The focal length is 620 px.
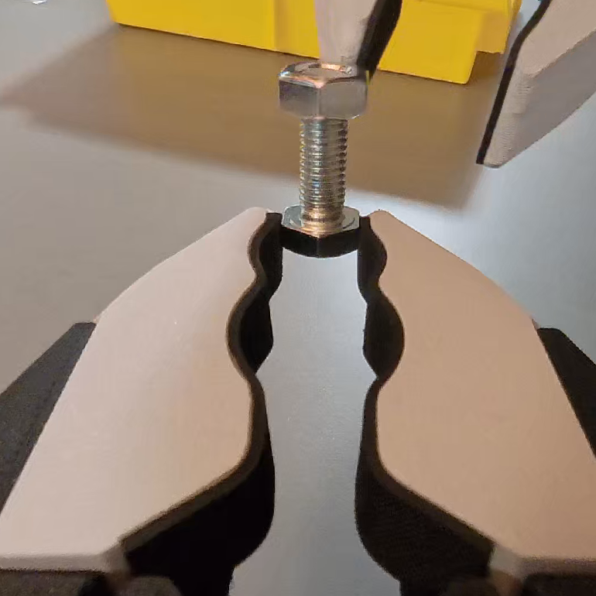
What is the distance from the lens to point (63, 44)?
17.20 inches

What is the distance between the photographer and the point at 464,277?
103 millimetres

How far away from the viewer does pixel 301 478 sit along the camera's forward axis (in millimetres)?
202

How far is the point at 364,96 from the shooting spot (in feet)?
0.38

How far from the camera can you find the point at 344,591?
178 millimetres

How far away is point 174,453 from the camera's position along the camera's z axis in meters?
0.08

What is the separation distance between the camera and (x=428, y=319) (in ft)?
0.31
